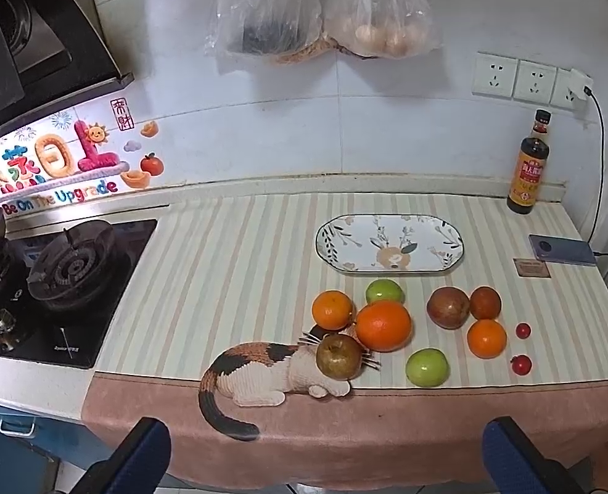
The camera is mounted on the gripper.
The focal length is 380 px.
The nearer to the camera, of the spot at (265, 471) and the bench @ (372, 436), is the bench @ (372, 436).
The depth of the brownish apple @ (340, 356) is 0.496 m.
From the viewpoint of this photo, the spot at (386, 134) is 0.756 m away.
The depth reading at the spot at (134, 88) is 0.703 m.
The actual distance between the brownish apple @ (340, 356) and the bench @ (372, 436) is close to 0.119 m.
